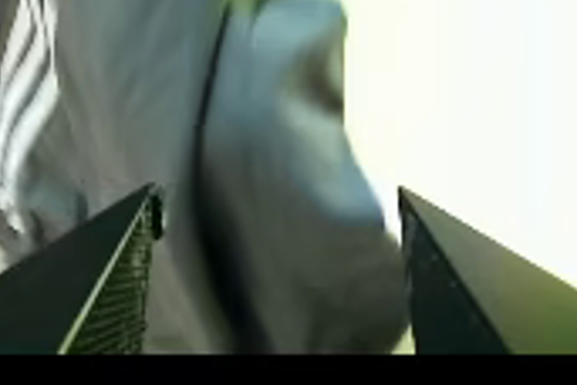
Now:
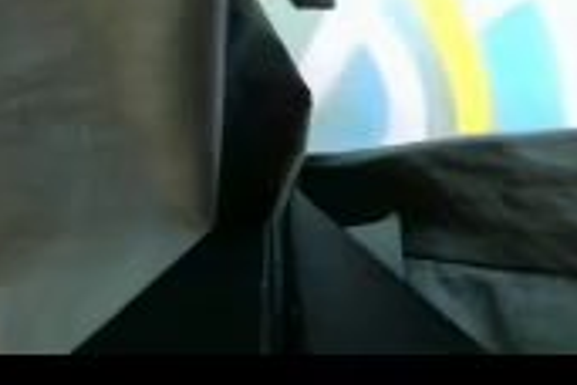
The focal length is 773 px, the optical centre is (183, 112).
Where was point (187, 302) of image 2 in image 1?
on the gripper
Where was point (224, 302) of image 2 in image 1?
on the gripper
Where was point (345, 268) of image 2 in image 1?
on the gripper
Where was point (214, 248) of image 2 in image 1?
on the gripper
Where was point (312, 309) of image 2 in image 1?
on the gripper
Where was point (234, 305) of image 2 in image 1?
on the gripper
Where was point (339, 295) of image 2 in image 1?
on the gripper
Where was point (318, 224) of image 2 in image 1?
on the gripper
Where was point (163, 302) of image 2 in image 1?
on the gripper
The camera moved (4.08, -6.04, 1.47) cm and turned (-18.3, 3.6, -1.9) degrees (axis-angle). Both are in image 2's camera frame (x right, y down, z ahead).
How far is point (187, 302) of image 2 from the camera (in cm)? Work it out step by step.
In image 1: it moves with the camera, so can't triangulate
Depth by eye: about 11.1 cm
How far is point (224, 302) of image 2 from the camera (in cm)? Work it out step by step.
In image 1: it moves with the camera, so can't triangulate
Depth by eye: about 11.1 cm
